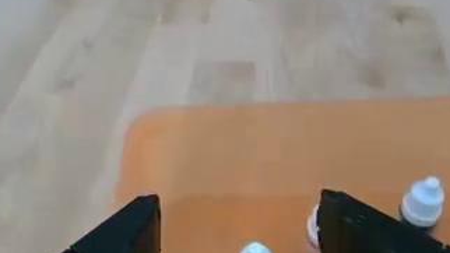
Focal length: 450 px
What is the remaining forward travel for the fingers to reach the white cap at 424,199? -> 92 mm.
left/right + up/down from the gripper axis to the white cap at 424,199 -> Right: 98 mm; down: 50 mm.
